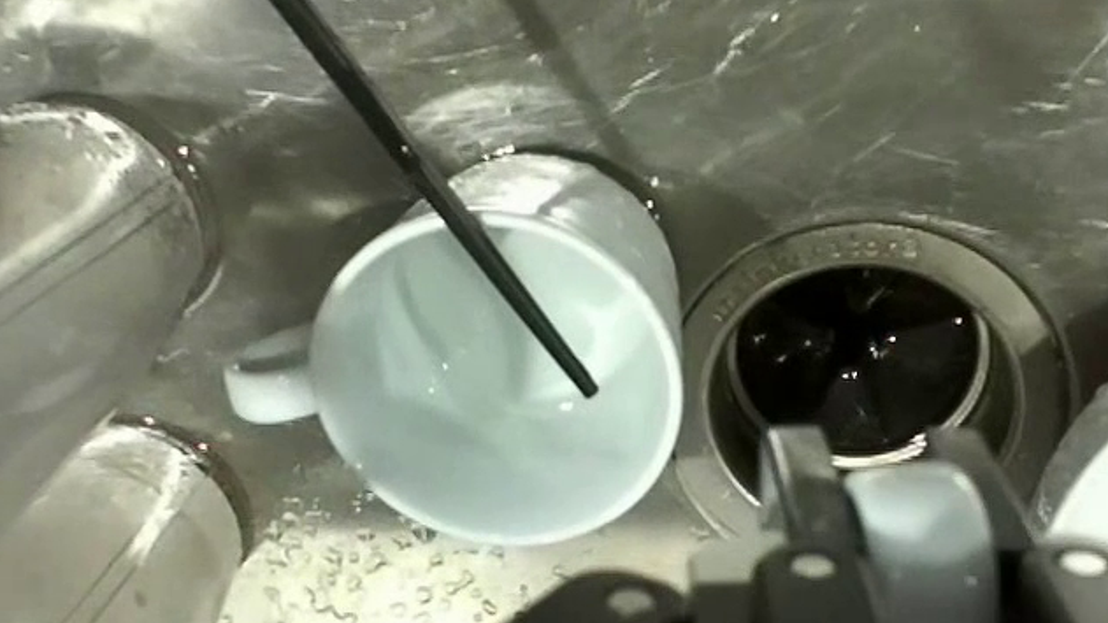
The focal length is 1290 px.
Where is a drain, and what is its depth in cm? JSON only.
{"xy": [864, 332], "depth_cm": 37.9}
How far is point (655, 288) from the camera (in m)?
0.30
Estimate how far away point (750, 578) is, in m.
0.13
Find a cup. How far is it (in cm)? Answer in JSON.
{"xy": [513, 460], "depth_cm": 32.1}
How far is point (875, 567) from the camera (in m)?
0.14
